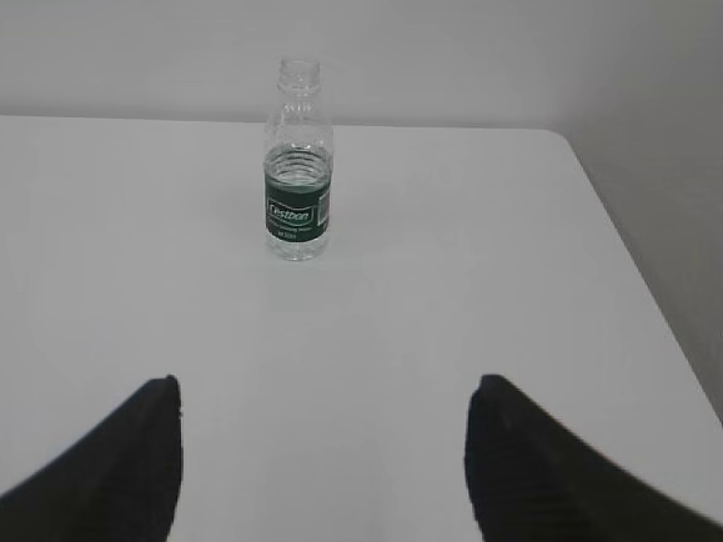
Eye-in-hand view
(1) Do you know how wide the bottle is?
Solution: 0.056 meters
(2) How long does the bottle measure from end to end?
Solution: 0.174 meters
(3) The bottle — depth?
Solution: 0.500 meters
